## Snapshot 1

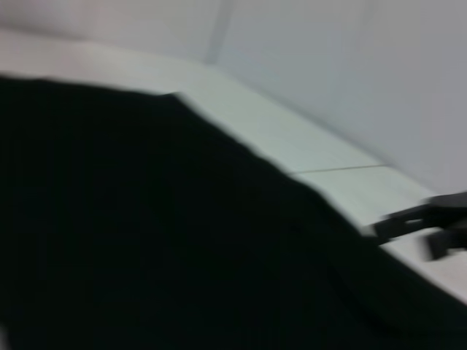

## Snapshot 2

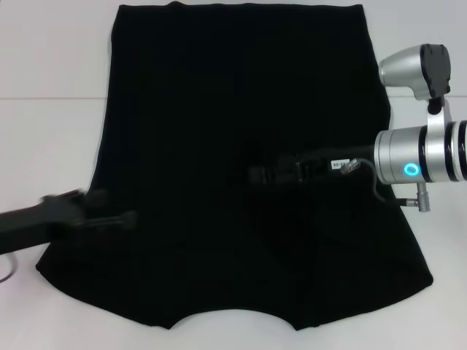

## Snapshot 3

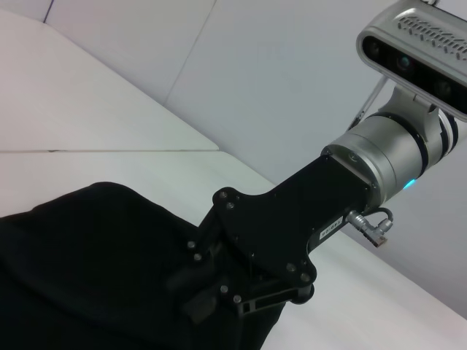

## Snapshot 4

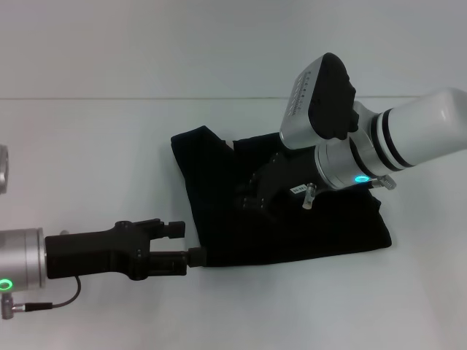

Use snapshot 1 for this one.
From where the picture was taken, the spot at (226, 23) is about 1.170 metres away.
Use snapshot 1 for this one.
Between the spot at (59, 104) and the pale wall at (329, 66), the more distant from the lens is the pale wall at (329, 66).
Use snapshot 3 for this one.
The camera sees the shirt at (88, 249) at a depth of 0.359 metres.
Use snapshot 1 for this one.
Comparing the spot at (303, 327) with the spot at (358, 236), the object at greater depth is the spot at (358, 236).
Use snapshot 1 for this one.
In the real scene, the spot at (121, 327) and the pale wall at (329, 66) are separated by 0.854 metres, point to point.
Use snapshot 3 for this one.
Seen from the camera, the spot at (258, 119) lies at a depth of 0.925 metres.
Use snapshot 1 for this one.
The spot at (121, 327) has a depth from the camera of 0.302 metres.
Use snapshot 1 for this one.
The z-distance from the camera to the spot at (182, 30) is 1.160 metres.
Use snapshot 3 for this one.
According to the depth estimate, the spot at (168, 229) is 0.451 metres from the camera.
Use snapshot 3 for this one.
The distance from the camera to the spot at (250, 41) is 0.916 metres.
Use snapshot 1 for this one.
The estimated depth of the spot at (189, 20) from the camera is 1.159 metres.
